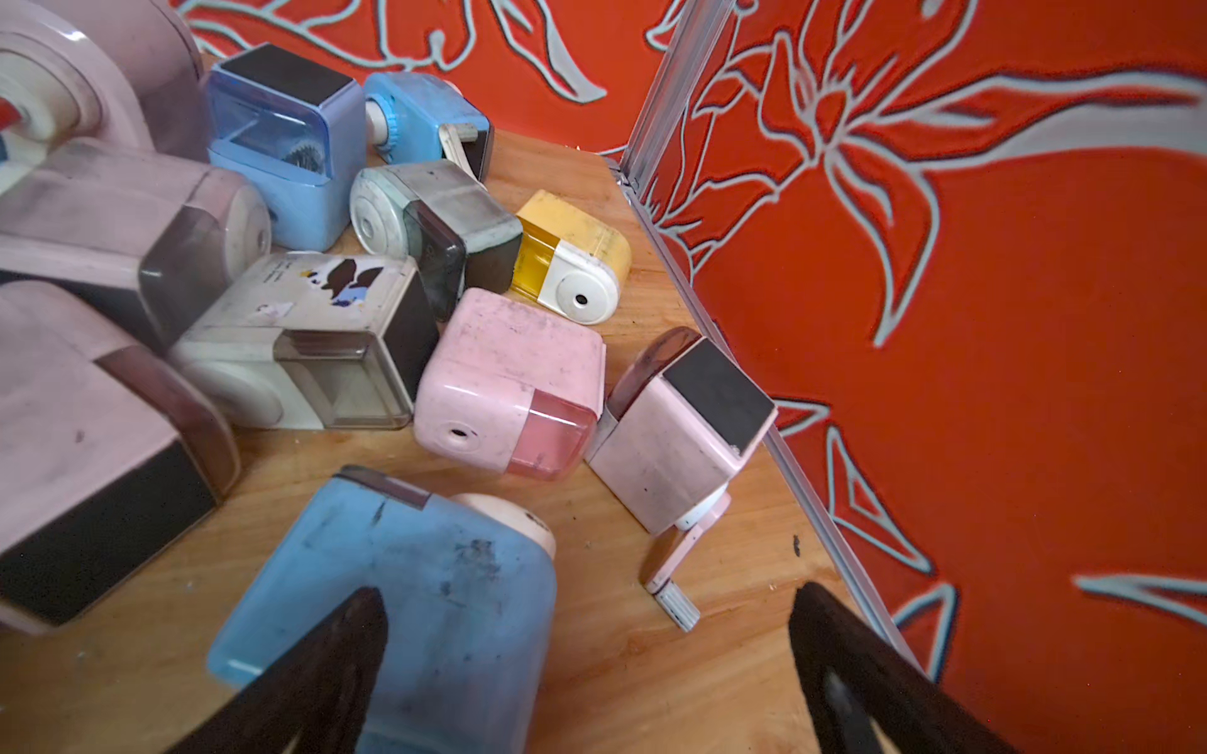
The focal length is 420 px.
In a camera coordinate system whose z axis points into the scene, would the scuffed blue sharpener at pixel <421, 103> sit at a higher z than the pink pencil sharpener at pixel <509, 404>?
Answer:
Yes
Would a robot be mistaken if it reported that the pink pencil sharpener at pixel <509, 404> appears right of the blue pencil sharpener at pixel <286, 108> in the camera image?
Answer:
No
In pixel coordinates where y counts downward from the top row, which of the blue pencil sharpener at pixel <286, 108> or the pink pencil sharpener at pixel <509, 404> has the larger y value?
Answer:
The pink pencil sharpener
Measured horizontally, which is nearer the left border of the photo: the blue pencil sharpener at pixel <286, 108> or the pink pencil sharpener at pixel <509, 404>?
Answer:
The blue pencil sharpener
